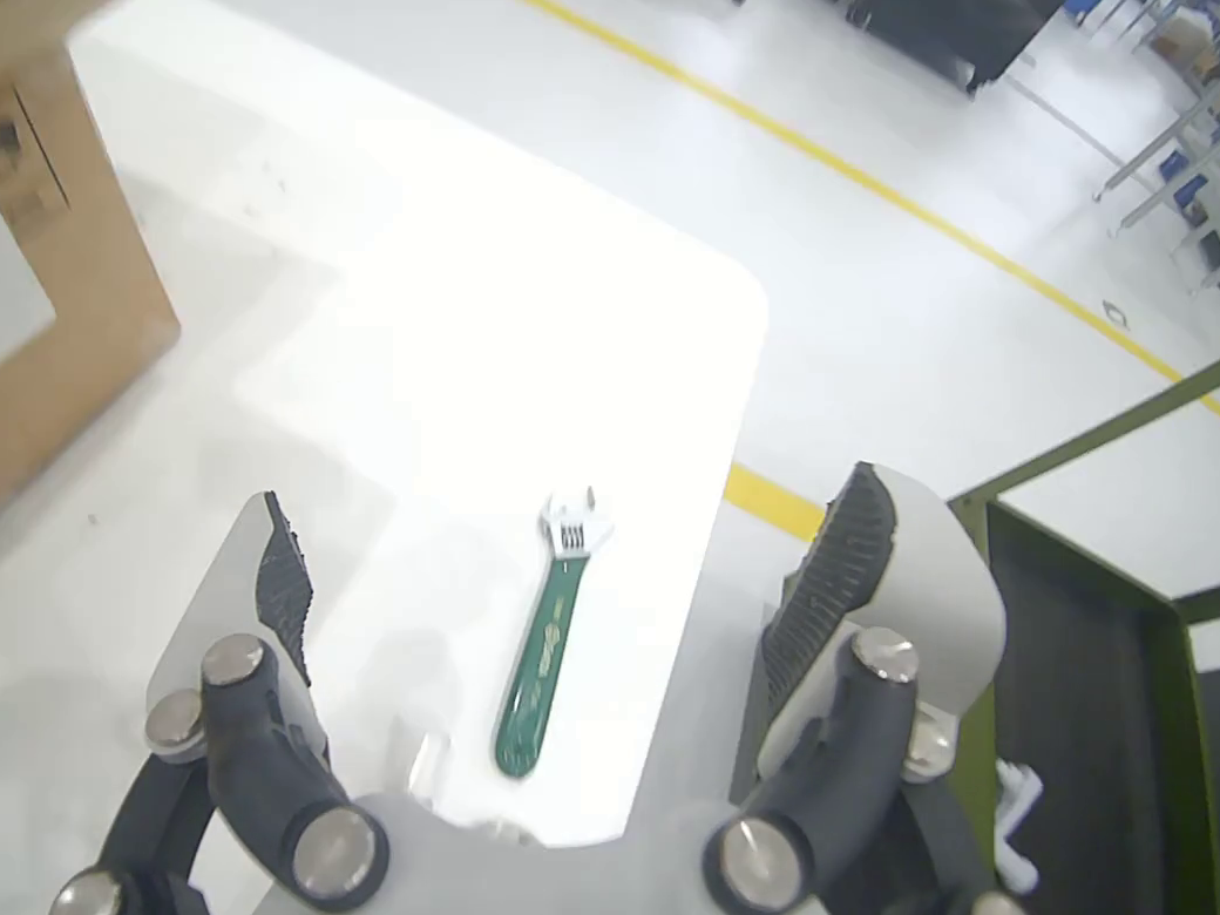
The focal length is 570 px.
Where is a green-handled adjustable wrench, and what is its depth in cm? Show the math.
Pixel: (546, 638)
Endpoints: (521, 779), (583, 487)
Size in pixels = √((583 - 521)² + (779 - 487)²) = 299 px
Physical size ≈ 15.6 cm
Distance from the camera = focal length · physical size / size in pixels = 570 · 15.6 / 299 = 29.7 cm
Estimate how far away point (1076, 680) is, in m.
0.615
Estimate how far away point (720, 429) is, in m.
0.383
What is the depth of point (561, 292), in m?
0.401
